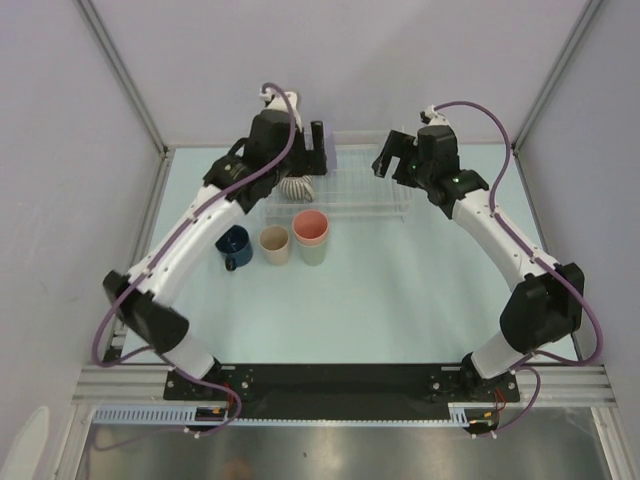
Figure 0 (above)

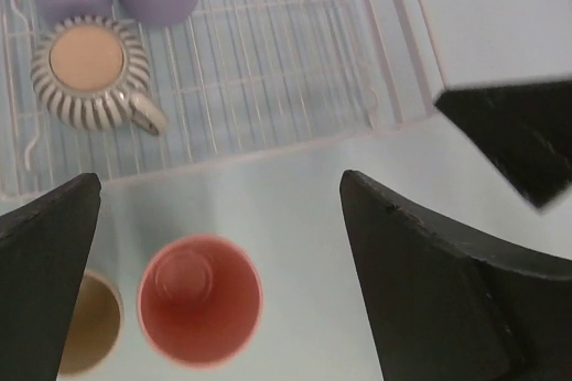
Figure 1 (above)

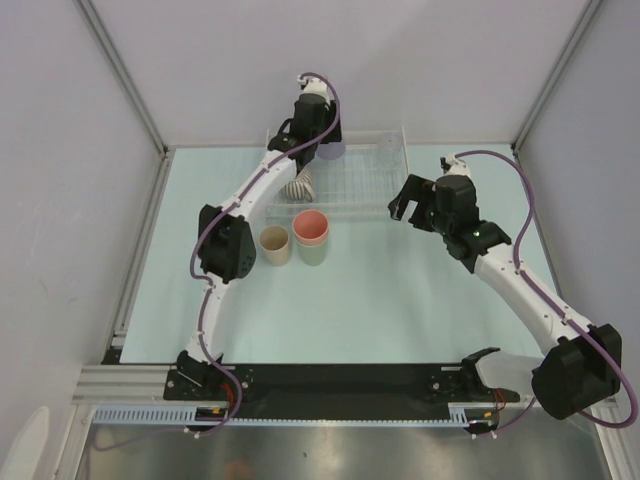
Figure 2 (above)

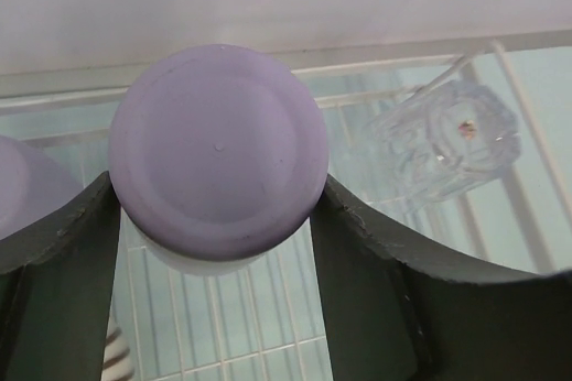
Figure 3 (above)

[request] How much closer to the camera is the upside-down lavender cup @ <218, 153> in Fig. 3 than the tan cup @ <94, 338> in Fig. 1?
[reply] 0.265 meters.
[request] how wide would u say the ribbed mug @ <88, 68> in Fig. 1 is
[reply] 0.097 meters.
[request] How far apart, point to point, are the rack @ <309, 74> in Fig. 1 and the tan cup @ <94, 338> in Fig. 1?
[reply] 0.363 meters.
